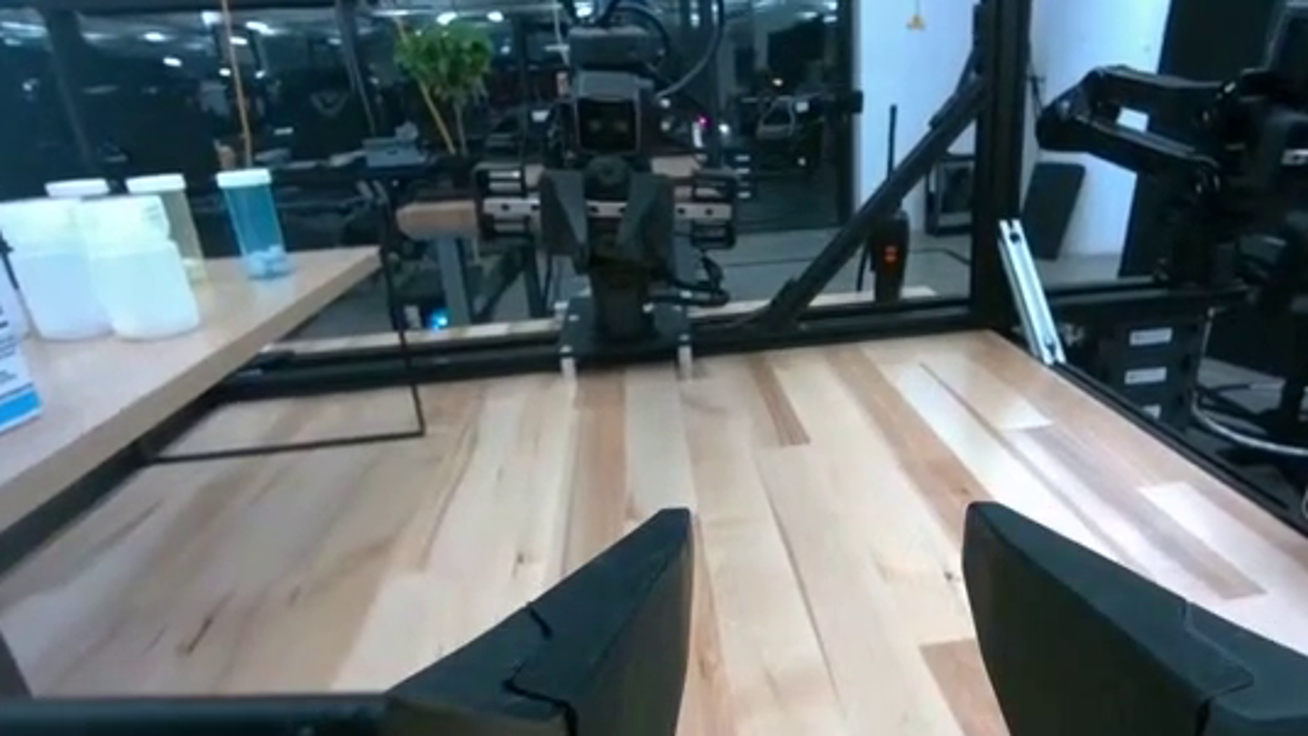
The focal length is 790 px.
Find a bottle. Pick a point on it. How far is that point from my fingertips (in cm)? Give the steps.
Where the fingertips would meet: pixel (826, 542), depth ≈ 11.0 cm
Bottle: pixel (37, 223), depth ≈ 34.3 cm
Ahead = object depth - fingertip depth = 34.3 - 11.0 = 23.3 cm
Right of the fingertips ≈ -32.3 cm
Down from the fingertips ≈ -9.8 cm
Total distance = √(ahead² + right² + down²) = √(23.3² + (-32.3)² + (-9.8)²) = 41.0 cm
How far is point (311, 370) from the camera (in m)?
0.743
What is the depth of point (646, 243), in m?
0.556
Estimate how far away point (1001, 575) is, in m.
0.092
